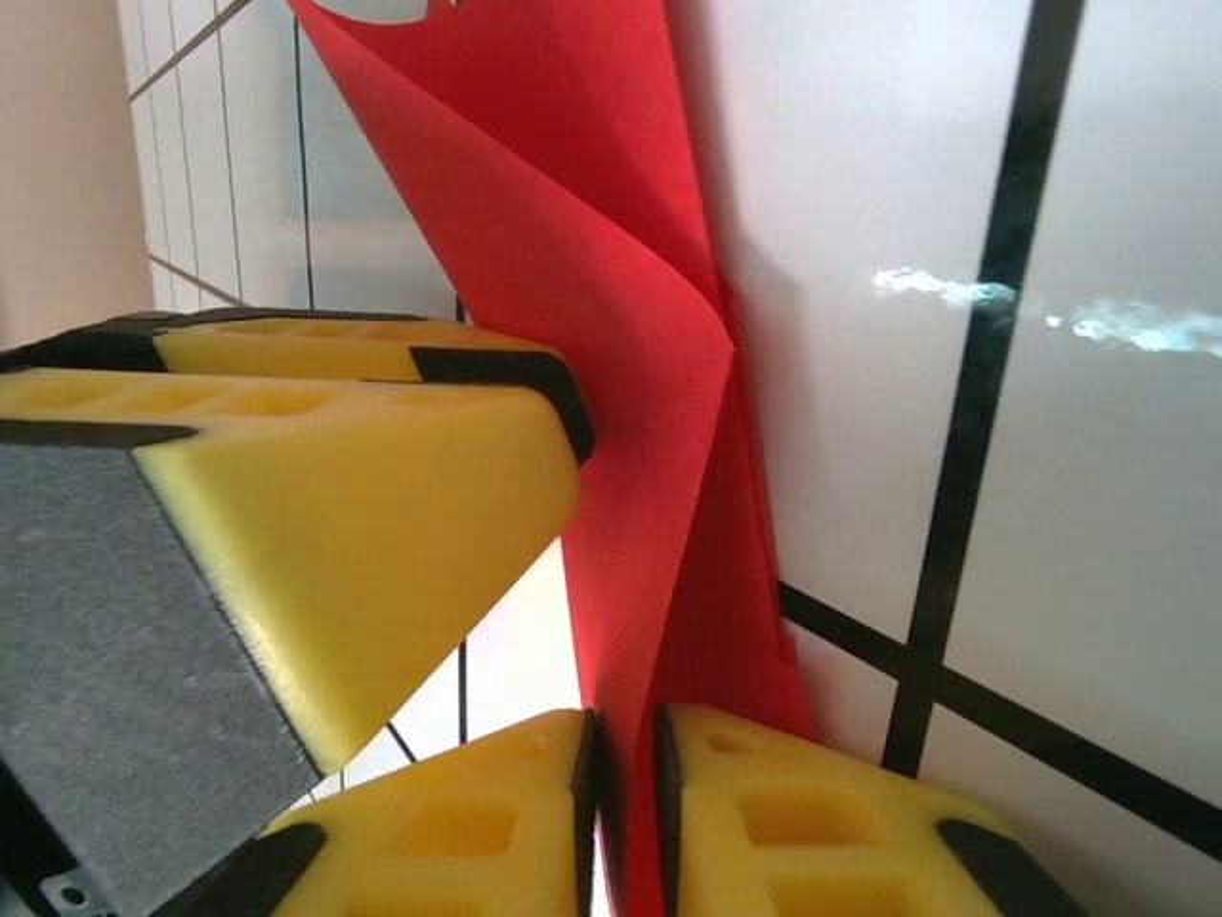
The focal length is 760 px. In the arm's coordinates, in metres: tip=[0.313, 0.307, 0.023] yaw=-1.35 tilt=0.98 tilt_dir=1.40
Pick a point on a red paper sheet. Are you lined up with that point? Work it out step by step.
Red paper sheet: pixel (524, 123)
Where the gripper would land, going straight down: (627, 745)
Error right in the image ~ -0.023 m
Error up in the image ~ 0.080 m
Image right, in the arm's axes = (cos(yaw), sin(yaw)) = (cos(-1.35), sin(-1.35)) = (0.219, -0.976)
Image up, in the arm's axes = (-sin(yaw), cos(yaw)) = (0.976, 0.219)
Move = error right * image right + error up * image up = -0.023 * (0.219, -0.976) + 0.080 * (0.976, 0.219) = (0.073, 0.040) m
Target = tip + move = (0.313, 0.307) + (0.073, 0.040) = (0.386, 0.347) m
Length of the move = sqrt(0.073**2 + 0.040**2) = 0.083 m
Lined up (within 0.02 m)? 0.083 >= 0.02, so no
